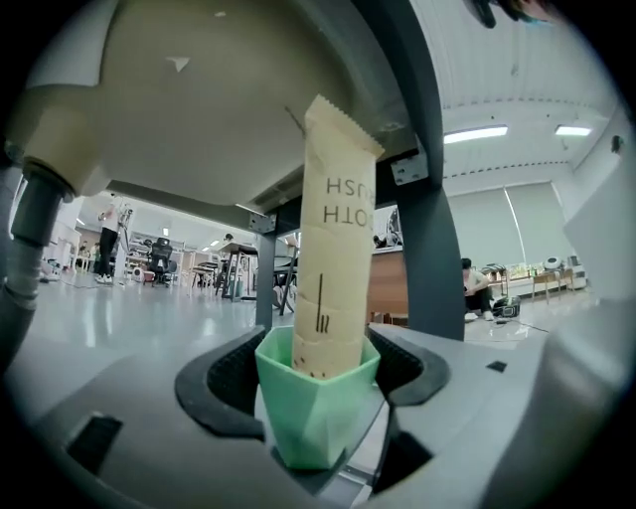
1. How far off is pixel <434, 203> from whoever took this picture in cm?
15.6cm.
2. how far away is pixel <422, 281> from the camera in this shot
(in cm)
15.5cm.
3. Taking 8cm as the threshold, is pixel <269, 172> beyond it from the camera? True or false?
True.
4. depth of pixel <415, 303>
(in cm)
15.5cm.
5. How far off is pixel <434, 203> from pixel <415, 303> in cm?
12.7cm.
6. Need depth of pixel <248, 148> from the camera. (in cm)
11.3cm.
7. I'd like the distance from the camera to pixel <240, 124>. (in cm)
8.7cm.
